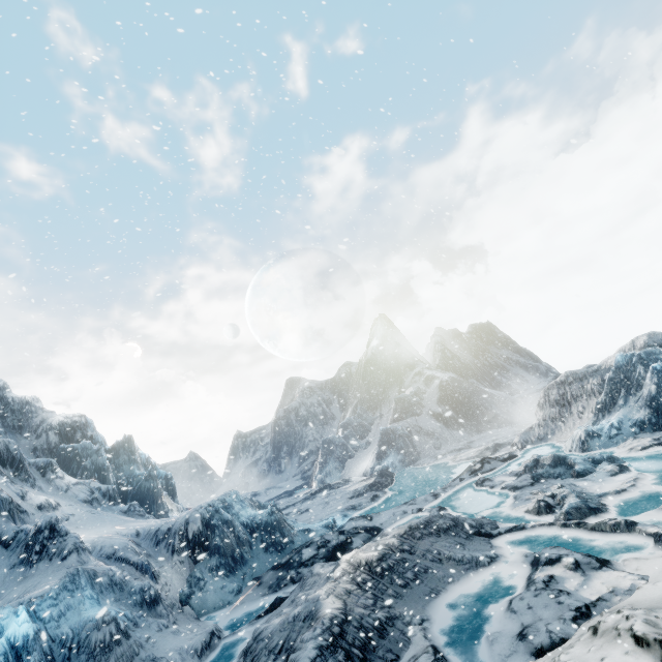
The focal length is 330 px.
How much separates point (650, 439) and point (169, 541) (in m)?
30.6

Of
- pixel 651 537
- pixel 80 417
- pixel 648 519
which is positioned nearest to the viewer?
pixel 651 537

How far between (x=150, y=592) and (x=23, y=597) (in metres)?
5.29

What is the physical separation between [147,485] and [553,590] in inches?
1414

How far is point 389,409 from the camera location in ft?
223

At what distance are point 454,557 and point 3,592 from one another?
21.6 meters

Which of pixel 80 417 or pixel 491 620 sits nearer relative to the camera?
pixel 491 620

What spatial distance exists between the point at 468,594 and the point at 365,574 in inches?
146

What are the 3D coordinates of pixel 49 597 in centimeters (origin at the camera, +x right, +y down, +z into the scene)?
(-1152, 1088, 1352)

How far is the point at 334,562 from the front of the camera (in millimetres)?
17094

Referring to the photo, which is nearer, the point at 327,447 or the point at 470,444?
the point at 470,444

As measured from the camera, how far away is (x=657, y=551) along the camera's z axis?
33.0 ft

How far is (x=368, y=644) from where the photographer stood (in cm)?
961

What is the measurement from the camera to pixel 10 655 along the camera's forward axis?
1158cm

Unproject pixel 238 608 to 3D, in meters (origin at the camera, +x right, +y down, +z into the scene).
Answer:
(-4.79, 14.36, 17.11)

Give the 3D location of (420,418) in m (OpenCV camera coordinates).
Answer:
(15.20, 14.85, 56.22)

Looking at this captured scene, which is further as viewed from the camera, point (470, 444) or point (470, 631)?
point (470, 444)

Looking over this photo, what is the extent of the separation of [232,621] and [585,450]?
79.0 feet

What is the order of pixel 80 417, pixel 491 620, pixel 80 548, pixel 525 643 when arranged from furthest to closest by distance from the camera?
pixel 80 417
pixel 80 548
pixel 491 620
pixel 525 643

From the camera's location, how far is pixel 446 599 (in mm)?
11547

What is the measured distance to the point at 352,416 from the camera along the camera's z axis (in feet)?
229

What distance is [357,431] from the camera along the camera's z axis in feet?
219

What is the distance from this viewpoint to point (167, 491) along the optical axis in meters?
39.0
